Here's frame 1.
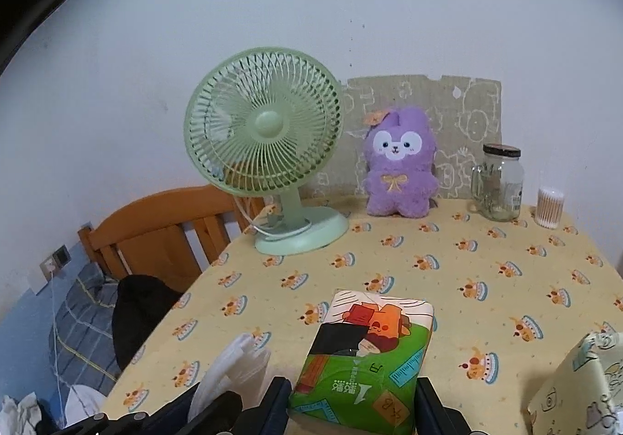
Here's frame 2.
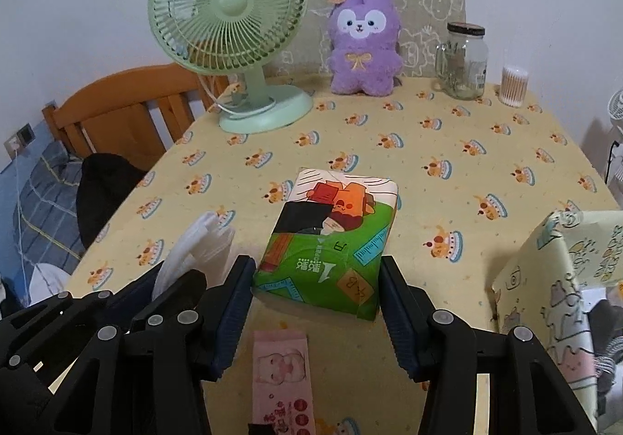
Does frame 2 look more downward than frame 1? yes
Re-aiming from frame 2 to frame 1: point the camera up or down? up
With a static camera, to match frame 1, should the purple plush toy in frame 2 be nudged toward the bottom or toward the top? toward the bottom
